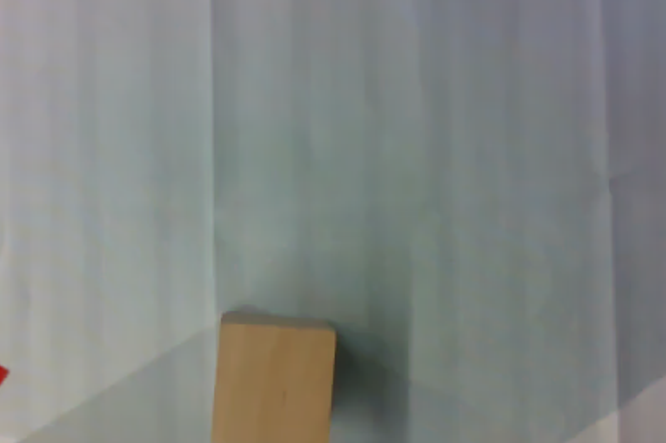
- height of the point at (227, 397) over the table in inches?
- 2.3 in.
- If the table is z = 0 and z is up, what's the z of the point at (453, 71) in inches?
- 0.0 in.
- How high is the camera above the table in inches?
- 16.7 in.
